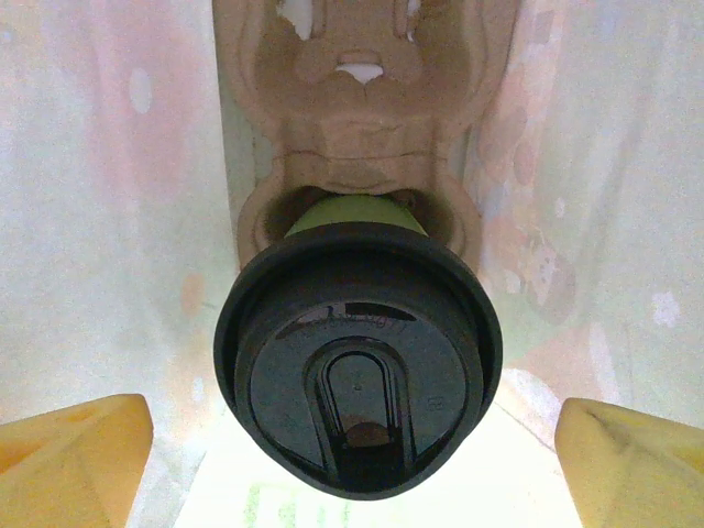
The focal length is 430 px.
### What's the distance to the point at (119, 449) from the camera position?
I'd estimate 8.3 centimetres.

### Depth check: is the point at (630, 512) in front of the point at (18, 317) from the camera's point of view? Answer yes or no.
Yes.

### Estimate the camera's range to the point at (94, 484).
The camera is 7.5 centimetres from the point at (94, 484).

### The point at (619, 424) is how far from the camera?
I'd estimate 7.8 centimetres.

